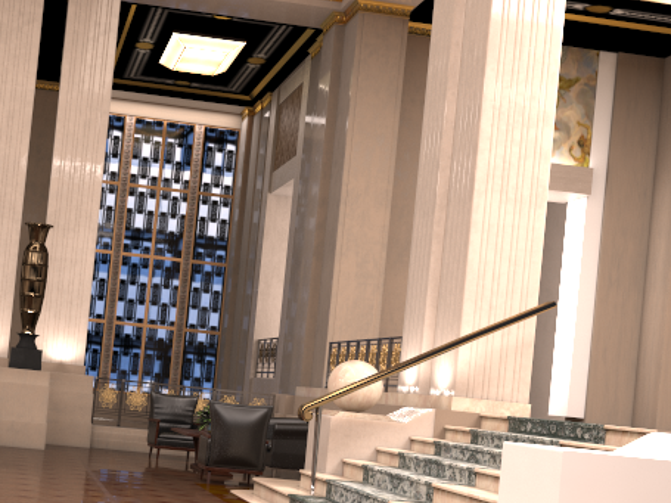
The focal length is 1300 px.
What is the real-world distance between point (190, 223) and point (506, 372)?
1411 cm

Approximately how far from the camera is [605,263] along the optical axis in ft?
63.2

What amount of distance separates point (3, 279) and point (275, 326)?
6709 millimetres

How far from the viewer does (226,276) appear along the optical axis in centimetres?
2531

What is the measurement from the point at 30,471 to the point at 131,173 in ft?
44.7

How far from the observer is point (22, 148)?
1735 cm

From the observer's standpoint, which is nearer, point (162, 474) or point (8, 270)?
point (162, 474)

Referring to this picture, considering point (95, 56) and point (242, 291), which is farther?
point (242, 291)

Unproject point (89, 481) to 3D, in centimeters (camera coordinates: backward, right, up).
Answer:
(-1150, -222, -208)

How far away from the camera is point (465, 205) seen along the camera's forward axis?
12.2m

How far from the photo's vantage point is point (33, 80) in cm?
1746

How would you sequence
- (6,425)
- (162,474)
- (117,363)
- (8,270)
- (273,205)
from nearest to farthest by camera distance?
(162,474), (6,425), (8,270), (273,205), (117,363)

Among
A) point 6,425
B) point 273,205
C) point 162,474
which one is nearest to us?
point 162,474

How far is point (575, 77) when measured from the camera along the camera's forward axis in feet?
63.8

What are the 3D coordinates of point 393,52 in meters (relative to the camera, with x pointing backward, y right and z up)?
(-17.99, 0.75, 2.67)

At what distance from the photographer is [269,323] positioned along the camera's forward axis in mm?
22826

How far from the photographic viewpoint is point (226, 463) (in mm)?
12790

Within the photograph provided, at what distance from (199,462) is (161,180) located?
12747 mm

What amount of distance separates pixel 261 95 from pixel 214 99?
115cm

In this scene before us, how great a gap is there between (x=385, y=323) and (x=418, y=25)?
4222mm

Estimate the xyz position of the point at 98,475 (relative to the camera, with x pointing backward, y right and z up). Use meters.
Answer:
(-12.31, -2.29, -2.16)

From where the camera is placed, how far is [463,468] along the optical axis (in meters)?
9.34
